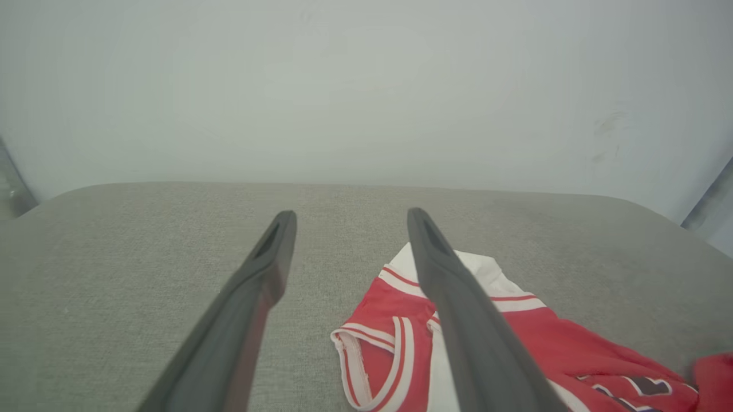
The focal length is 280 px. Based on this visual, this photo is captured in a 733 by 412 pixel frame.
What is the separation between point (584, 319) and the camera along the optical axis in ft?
0.899

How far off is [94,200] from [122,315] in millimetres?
259

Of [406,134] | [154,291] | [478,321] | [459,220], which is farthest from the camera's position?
[406,134]

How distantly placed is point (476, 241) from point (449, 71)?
0.386 meters

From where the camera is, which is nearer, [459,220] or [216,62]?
[459,220]

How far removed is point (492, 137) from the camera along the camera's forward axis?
0.668 m

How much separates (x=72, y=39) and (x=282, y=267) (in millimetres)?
705

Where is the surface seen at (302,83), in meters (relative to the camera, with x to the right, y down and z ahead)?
(-0.123, -0.228, 0.560)

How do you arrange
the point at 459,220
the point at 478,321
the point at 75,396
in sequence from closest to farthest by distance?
the point at 478,321 < the point at 75,396 < the point at 459,220

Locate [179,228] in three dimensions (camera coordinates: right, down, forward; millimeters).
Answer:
(-225, 38, 341)

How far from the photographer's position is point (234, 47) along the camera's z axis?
20.32 inches

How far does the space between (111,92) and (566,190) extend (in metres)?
1.099

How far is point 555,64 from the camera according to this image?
0.602m

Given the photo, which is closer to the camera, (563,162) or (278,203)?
(278,203)

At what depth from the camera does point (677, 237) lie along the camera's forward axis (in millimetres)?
448

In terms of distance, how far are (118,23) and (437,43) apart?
1.914 feet

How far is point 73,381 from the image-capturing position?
0.617 ft

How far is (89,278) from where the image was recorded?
0.265m

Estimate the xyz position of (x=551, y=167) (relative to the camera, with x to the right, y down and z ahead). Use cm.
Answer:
(49.3, -7.8, 73.3)

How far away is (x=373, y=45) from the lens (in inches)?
21.31

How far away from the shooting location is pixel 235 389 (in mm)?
58

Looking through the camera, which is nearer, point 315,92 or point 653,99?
point 315,92
